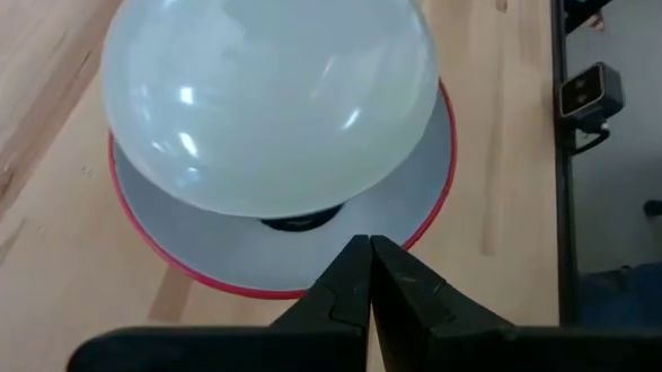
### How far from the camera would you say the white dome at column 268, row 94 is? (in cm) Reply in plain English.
9.6 cm or so.

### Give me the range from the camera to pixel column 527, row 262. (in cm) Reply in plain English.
Roughly 30.0 cm.

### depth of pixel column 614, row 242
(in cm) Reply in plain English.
Looks like 136.4 cm.

